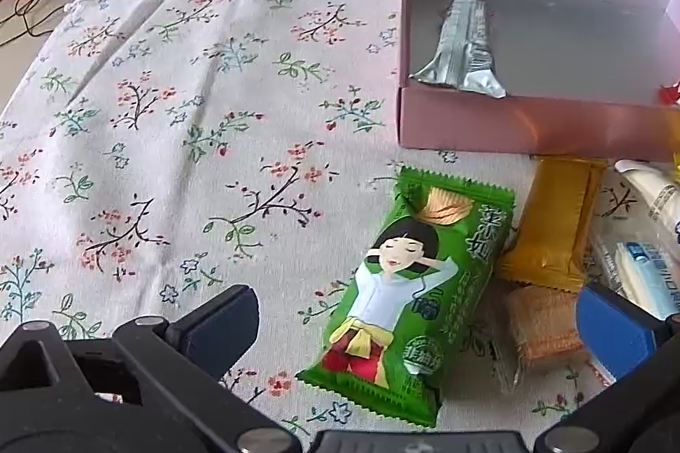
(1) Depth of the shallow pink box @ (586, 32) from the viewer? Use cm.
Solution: 39.6 centimeters.
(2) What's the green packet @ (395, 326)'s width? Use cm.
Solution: 4.9 centimeters
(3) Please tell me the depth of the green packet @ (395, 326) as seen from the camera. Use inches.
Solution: It's roughly 7.2 inches from the lens.
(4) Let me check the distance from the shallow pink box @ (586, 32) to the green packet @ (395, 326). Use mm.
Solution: Around 307 millimeters, point to point.
